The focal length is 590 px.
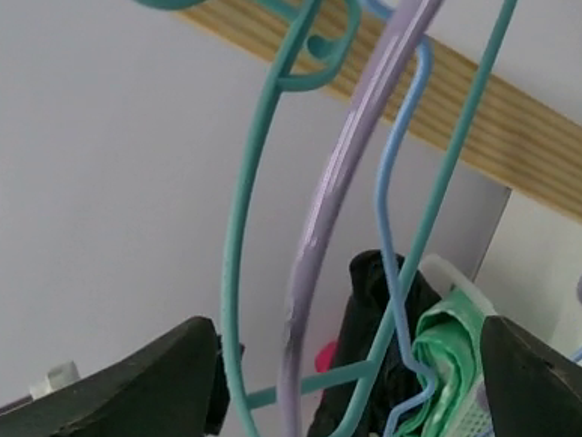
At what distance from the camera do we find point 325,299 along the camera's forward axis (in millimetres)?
939

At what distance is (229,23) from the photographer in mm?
261

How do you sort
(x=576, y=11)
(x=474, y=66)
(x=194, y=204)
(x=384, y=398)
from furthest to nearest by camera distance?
(x=194, y=204) → (x=384, y=398) → (x=576, y=11) → (x=474, y=66)

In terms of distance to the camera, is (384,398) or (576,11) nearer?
(576,11)

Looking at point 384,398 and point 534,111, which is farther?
point 384,398

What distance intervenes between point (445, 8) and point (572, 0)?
13.7 cm

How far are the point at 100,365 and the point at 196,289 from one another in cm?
17.0

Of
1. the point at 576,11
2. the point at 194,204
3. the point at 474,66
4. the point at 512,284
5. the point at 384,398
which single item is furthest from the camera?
the point at 194,204

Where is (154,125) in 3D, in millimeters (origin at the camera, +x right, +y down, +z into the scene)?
(-185, -127, 844)

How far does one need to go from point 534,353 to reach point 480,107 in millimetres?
207

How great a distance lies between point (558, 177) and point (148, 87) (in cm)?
64.3

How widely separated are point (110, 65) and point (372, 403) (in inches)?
21.87

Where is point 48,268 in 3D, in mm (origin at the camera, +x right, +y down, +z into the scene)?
(-323, 68, 831)

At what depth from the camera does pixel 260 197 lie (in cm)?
89.6

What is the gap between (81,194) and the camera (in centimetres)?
83.1

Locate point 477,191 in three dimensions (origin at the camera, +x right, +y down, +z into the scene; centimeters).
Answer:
(31.9, -4.6, 98.1)

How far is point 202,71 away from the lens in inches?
33.52

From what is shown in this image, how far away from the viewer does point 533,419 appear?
0.104m

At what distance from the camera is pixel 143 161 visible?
0.845 metres

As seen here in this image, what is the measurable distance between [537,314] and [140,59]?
62.9 centimetres

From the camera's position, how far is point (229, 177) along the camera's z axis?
878 millimetres

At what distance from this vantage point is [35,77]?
80.3cm

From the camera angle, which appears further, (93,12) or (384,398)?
(93,12)
